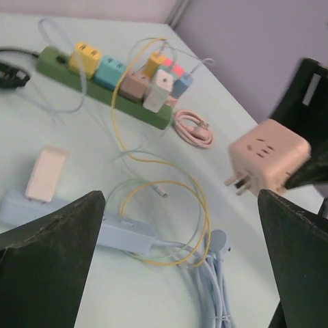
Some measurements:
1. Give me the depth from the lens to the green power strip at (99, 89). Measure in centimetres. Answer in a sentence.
The green power strip at (99, 89) sits 46.9 cm from the camera.
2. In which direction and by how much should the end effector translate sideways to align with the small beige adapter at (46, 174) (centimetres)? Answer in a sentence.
The horizontal offset in the image from the tool tip to the small beige adapter at (46, 174) is 15.2 cm to the left.
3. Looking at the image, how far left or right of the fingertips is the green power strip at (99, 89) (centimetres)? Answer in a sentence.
Seen from the wrist camera, the green power strip at (99, 89) is offset from the fingertips by 14.3 cm to the left.
